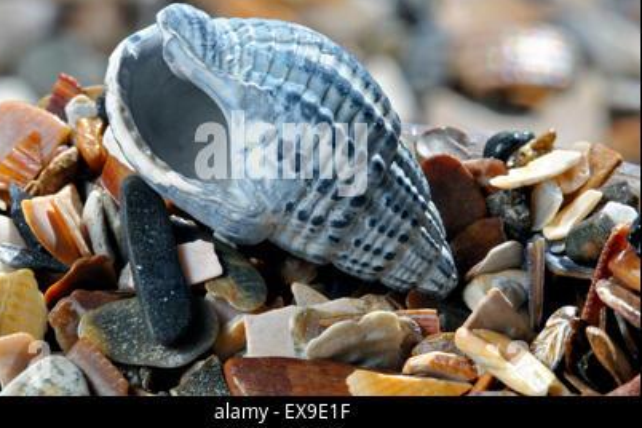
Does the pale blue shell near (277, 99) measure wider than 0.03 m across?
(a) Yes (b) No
(b) No
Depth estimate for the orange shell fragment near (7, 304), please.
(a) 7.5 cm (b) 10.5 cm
(a) 7.5 cm
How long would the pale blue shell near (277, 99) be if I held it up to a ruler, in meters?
0.024 m
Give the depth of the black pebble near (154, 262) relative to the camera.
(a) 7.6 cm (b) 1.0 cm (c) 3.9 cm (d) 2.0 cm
(a) 7.6 cm
